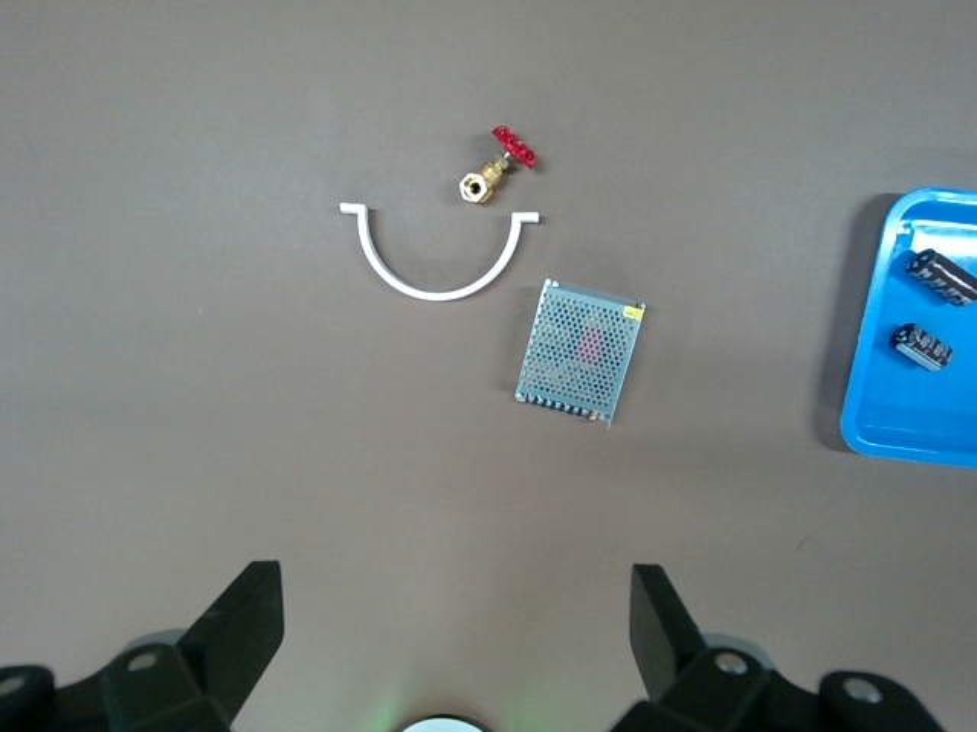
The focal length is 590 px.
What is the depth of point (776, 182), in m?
0.58
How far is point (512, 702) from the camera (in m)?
0.70
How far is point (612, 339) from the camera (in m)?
0.58
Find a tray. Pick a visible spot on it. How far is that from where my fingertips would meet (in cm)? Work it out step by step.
Where the fingertips would meet: at (456, 595), depth ~ 16.4 cm
Tray: at (886, 414), depth ~ 61.5 cm
Forward = object depth - fingertip depth = 61.5 - 16.4 = 45.1 cm
Right of the fingertips ~ 42.2 cm
Down from the fingertips ~ -1.9 cm
Total distance = sqrt(forward**2 + right**2 + down**2) = sqrt(45.1**2 + 42.2**2 + (-1.9)**2) = 61.8 cm
